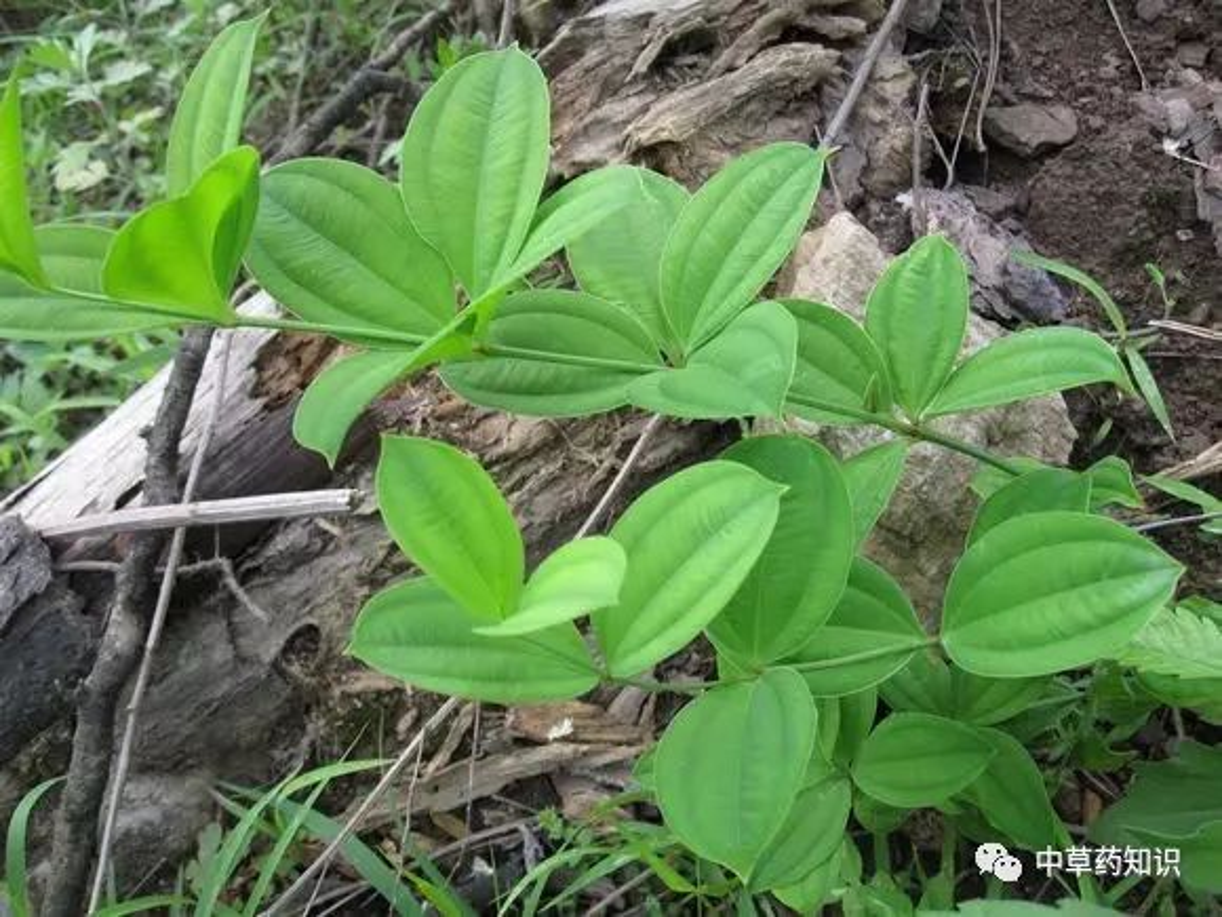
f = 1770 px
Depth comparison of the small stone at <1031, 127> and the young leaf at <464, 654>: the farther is the small stone.
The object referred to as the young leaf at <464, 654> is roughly 54 mm long.
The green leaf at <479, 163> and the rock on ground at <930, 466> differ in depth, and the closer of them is the green leaf.
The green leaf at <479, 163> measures 33 mm across.
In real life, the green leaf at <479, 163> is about 55 mm long.
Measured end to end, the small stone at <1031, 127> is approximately 31 mm.
